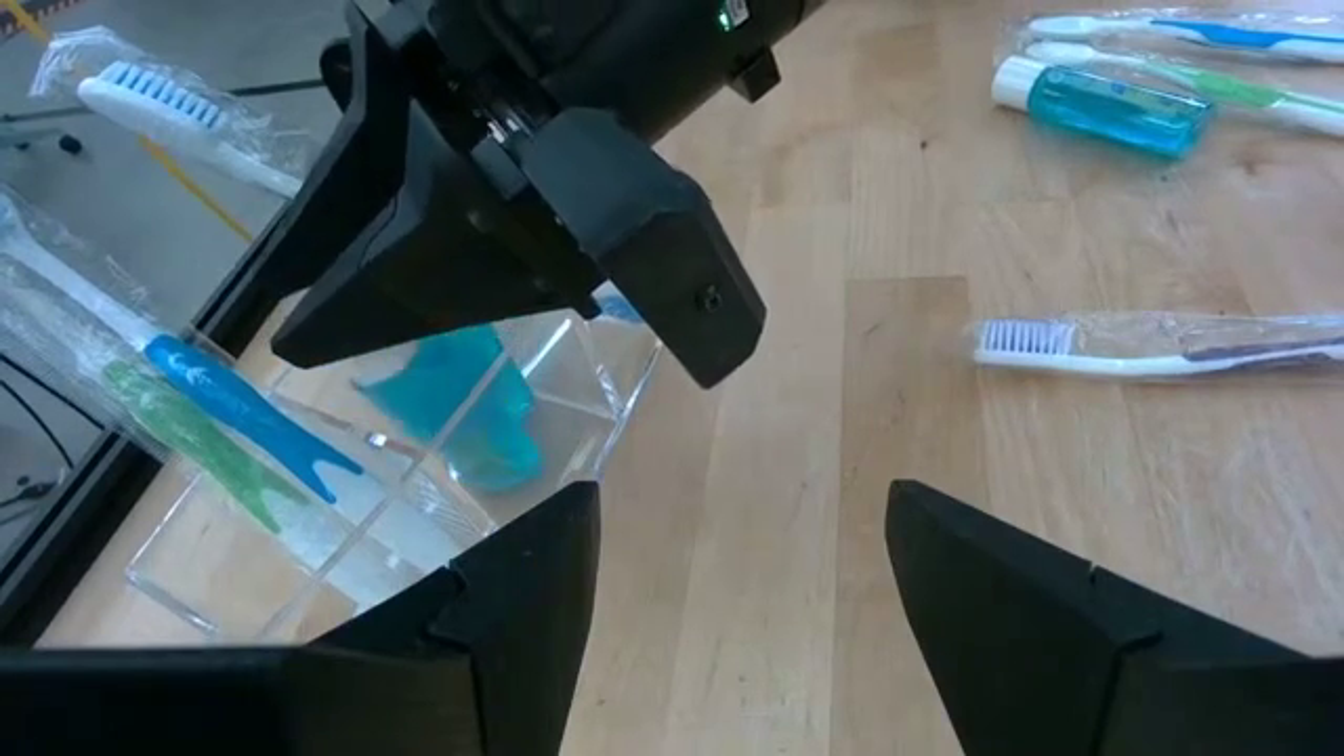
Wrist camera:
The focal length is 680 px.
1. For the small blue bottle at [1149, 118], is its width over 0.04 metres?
No
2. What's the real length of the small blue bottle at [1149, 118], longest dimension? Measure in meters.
0.090
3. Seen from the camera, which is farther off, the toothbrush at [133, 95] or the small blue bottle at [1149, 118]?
small blue bottle
